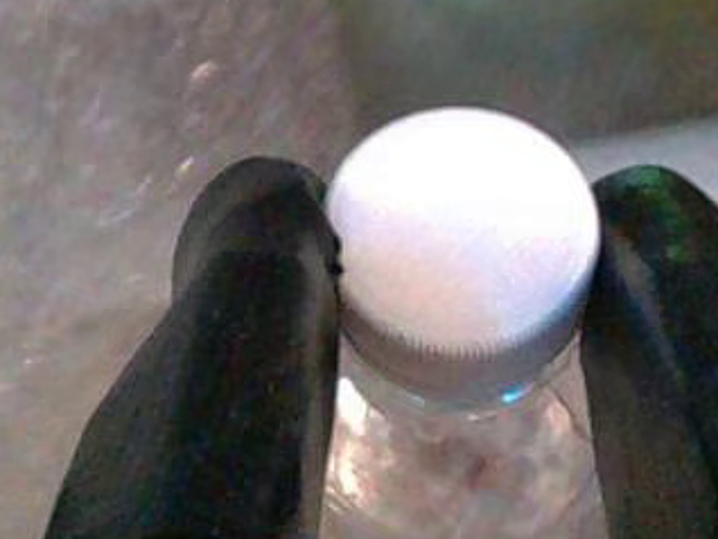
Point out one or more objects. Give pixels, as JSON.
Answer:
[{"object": "small clear bottle", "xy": [457, 492]}]

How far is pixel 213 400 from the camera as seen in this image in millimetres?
66

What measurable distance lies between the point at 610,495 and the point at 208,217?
4.8cm

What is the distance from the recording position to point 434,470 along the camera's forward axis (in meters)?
0.118

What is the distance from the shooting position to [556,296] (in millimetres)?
87

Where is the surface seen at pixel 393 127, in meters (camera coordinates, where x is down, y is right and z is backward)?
(-0.015, 0.004, -0.097)

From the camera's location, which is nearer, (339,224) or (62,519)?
(62,519)

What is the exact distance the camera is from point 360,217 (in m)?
0.092

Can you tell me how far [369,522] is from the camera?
126 mm

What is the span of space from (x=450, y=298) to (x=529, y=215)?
0.012 m

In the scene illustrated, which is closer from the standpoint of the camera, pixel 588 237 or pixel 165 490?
pixel 165 490

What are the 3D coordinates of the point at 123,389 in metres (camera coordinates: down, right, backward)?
(0.009, -0.018, -0.071)

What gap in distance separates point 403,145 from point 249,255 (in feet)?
0.075

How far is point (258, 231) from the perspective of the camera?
8.6 centimetres

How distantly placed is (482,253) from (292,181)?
0.021 m

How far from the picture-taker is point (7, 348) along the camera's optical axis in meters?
0.151

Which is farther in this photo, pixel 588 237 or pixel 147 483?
pixel 588 237

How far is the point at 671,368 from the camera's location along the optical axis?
7.0cm
